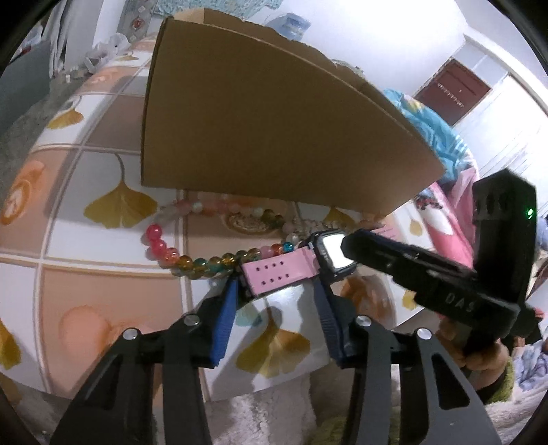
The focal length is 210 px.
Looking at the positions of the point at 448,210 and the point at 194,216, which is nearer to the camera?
the point at 194,216

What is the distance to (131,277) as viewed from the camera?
0.10 m

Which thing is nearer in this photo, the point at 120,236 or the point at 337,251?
the point at 120,236

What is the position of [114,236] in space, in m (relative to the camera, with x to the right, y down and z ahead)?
(-0.097, 0.003, 0.102)

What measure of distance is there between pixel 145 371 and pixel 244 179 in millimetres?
132

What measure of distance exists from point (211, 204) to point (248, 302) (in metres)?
0.07

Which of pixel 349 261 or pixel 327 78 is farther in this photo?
pixel 349 261

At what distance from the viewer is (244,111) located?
0.10 metres

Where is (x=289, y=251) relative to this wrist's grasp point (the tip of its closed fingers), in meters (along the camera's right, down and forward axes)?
(0.012, -0.020, 0.022)

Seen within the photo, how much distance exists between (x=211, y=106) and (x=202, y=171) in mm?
50

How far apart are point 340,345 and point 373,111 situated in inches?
4.93

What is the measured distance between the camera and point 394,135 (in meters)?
0.12

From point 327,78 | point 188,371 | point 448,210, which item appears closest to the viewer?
point 188,371

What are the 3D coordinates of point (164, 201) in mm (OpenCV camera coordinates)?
(-76, -20, 131)

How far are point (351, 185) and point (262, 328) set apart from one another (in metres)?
0.14

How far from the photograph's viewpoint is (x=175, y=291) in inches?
4.27

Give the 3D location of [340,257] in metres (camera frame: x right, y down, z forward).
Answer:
(0.054, 0.022, 0.164)

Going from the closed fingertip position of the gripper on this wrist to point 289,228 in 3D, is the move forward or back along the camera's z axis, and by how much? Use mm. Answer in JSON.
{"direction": "forward", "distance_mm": 36}

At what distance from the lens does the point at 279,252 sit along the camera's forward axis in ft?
0.48

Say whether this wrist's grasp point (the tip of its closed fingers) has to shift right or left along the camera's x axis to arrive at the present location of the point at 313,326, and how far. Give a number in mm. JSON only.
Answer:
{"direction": "right", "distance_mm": 28}

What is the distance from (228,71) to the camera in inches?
2.87

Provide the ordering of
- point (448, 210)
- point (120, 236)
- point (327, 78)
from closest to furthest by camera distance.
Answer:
point (327, 78)
point (120, 236)
point (448, 210)

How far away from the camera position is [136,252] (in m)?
0.11

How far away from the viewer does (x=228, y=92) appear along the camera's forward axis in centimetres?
8.3

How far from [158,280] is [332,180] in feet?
0.49

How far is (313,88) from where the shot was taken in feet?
0.28

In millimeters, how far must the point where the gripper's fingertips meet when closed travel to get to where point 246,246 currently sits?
34
